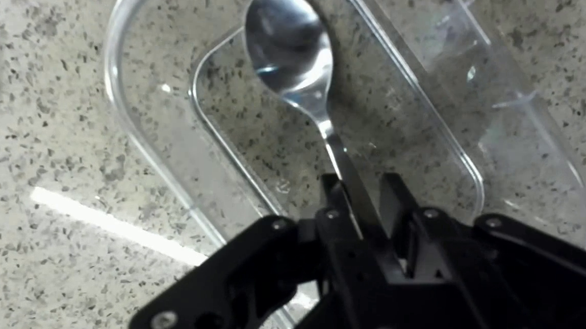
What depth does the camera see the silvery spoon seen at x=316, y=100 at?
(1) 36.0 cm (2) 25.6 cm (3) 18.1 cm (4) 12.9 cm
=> (3)
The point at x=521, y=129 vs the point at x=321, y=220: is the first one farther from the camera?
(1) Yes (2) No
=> (1)
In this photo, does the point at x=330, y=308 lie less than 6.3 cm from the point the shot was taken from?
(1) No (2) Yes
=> (1)
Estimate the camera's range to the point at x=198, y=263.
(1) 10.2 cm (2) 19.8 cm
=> (2)
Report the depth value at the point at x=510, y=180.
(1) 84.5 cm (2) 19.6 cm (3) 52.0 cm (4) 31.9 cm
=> (2)
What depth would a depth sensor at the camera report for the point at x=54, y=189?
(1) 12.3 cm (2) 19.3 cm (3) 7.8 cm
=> (2)
